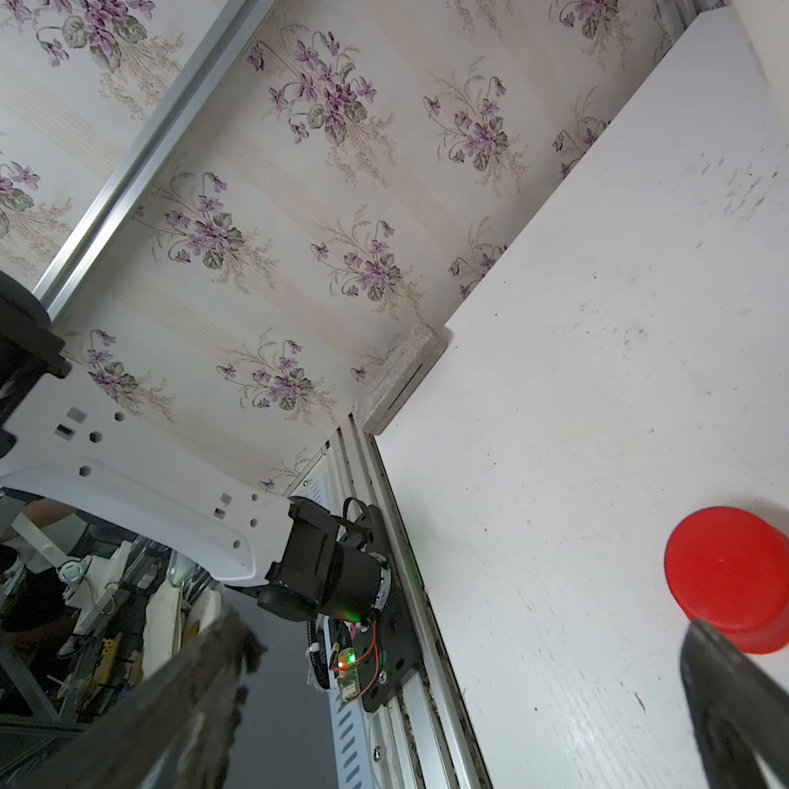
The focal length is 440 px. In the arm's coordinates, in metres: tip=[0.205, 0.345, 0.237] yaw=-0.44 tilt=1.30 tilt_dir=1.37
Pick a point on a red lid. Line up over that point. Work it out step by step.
Red lid: at (739, 573)
Going straight down, the gripper lands at: (760, 757)
Error right in the picture ≈ 0.027 m (as if seen from straight overhead; perspective puts the point's pixel left of the landing spot)
Error up in the picture ≈ 0.070 m
Picture right, in the arm's axes = (cos(yaw), sin(yaw)) = (cos(-0.44), sin(-0.44)) = (0.905, -0.426)
Picture up, in the arm's axes = (-sin(yaw), cos(yaw)) = (0.426, 0.905)
Move = error right * picture right + error up * picture up = 0.027 * (0.905, -0.426) + 0.070 * (0.426, 0.905) = (0.054, 0.052) m
Target = tip + move = (0.205, 0.345) + (0.054, 0.052) = (0.259, 0.397) m
Length of the move = sqrt(0.054^2 + 0.052^2) = 0.075 m
Already lined up (within 0.02 m)? 0.075 >= 0.02, so no
